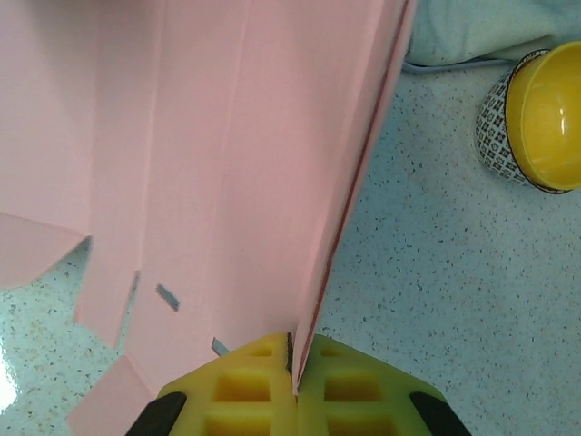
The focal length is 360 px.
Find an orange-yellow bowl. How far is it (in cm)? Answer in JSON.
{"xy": [543, 99], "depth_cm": 30.0}
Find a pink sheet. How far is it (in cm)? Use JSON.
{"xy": [222, 211], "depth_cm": 12.3}
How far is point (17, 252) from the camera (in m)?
0.181
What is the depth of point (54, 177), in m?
0.178
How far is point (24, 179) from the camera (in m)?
0.177
